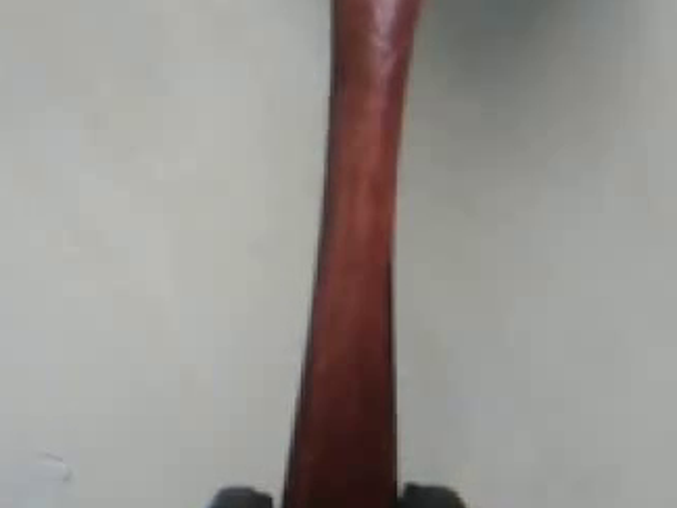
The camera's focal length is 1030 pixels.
How far away from the viewer does the spot at (x=287, y=291) sit?
=> 26 cm
Depth of the spot at (x=485, y=496) from the viewer?
=> 30 cm
Can you tell how far the spot at (x=454, y=297) is from the camera?
=> 28 cm
